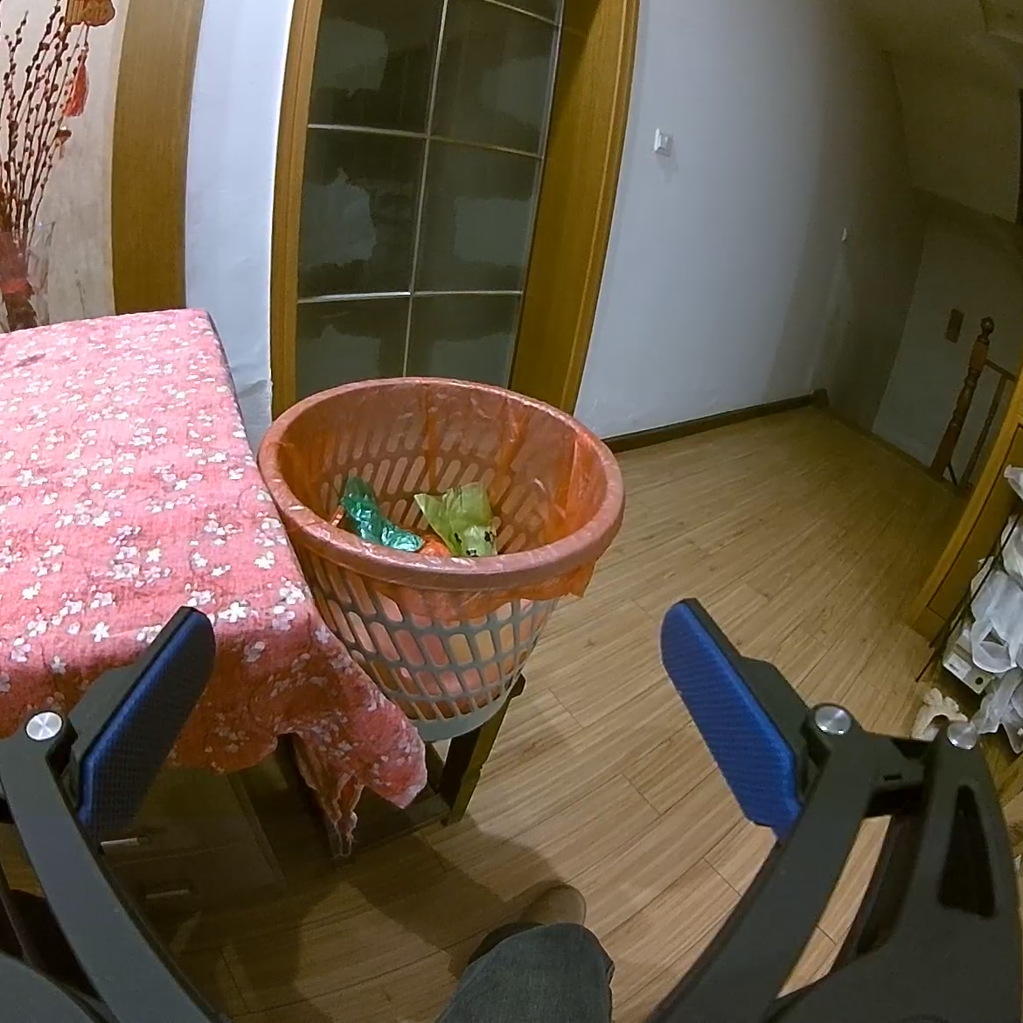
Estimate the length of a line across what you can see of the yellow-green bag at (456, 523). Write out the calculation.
Physical span ≈ 6.3 cm
Endpoints: (431, 529), (494, 516)
Span in the image = √((494 − 431)² + (529 − 516)²) = 64 px
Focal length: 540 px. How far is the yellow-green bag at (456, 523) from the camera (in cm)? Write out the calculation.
Depth = focal length × physical span / span in the image = 540 × 6.3 / 64 = 53.2 cm
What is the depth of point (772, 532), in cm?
190.6
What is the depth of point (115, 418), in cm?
36.8
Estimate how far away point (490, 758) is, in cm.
96.5
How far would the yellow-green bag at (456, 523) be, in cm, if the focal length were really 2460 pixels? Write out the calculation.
Depth = focal length × physical span / span in the image = 2460 × 6.3 / 64 = 242.2 cm
